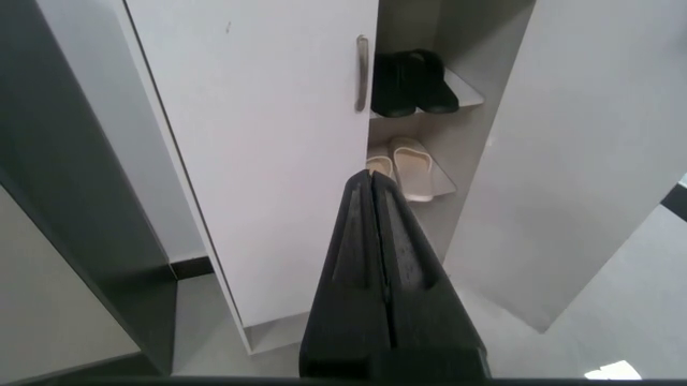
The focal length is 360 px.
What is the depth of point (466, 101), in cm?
59.7
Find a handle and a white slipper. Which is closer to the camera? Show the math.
Handle: pixel (363, 46), depth ≈ 38.6 cm
White slipper: pixel (411, 157), depth ≈ 78.2 cm
Comparison: 38.6 < 78.2
Closer: handle
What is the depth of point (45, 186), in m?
0.468
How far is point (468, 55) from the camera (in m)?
0.627
